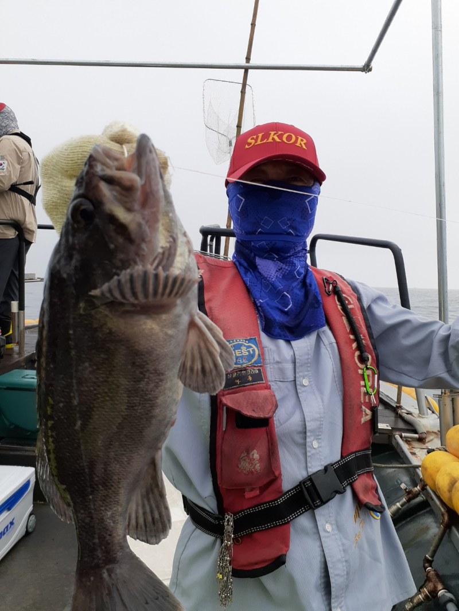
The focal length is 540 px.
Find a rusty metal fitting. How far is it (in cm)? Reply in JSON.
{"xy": [407, 498], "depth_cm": 152.3}
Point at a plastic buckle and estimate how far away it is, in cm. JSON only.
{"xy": [322, 486], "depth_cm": 94.1}
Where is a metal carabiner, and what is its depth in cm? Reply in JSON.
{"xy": [368, 383], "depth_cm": 101.9}
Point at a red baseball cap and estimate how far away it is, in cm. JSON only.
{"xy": [274, 149], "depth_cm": 104.9}
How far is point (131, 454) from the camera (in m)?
0.73
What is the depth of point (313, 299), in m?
1.06
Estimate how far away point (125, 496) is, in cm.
74.9
